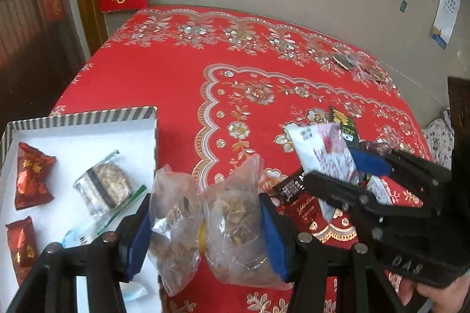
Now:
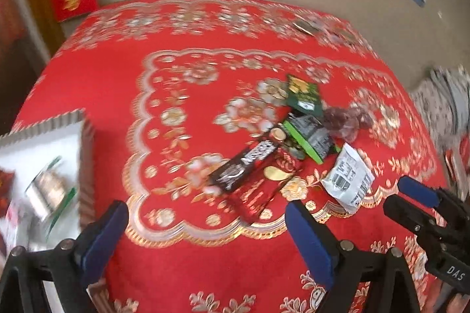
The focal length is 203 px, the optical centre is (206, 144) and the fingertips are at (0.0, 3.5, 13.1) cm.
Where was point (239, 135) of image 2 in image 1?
[294, 155]
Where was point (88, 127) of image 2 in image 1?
[157, 126]
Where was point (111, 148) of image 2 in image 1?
[176, 151]
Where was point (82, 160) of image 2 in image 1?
[156, 158]
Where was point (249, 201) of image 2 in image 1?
[303, 213]
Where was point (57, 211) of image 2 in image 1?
[119, 207]
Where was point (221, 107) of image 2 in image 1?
[279, 128]
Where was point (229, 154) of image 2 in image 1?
[287, 172]
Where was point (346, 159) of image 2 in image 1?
[374, 186]
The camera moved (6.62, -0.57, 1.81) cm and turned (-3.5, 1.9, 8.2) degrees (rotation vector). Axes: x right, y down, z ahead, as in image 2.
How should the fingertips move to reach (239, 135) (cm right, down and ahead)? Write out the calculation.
Same point in image 1: (294, 155)
Lens distortion: too large to triangulate
Estimated depth ≈ 22.4 cm
Right of the camera ≈ 3.8 cm
Down from the camera ≈ -1.1 cm
From the fingertips = (right, down, depth) − fingertips = (3.8, -1.1, 22.4) − (0.0, 3.5, 13.1) = (3.8, -4.6, 9.3) cm
Between the fingers? no
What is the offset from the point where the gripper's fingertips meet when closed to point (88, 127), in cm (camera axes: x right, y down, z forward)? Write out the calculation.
Same point in image 1: (157, 126)
Lens distortion: too large to triangulate
Estimated depth ≈ 19.7 cm
Right of the camera ≈ -13.0 cm
Down from the camera ≈ -1.9 cm
From the fingertips = (right, down, depth) − fingertips = (-13.0, -1.9, 19.7) − (0.0, 3.5, 13.1) = (-13.0, -5.4, 6.6) cm
Between the fingers? no
